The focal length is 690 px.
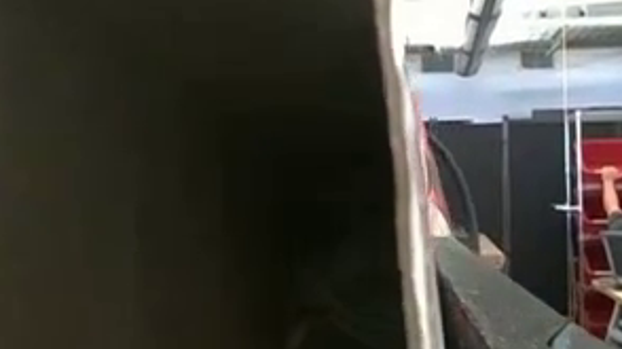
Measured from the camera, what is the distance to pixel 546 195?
13.835 ft

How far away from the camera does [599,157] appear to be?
4005 mm

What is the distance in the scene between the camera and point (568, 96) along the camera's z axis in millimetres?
4334

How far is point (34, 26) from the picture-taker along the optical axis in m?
0.204

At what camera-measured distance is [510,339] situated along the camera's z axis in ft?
0.223

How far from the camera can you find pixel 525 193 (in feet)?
13.935

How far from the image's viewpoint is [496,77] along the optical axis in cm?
438.5

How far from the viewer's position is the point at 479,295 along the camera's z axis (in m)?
0.080
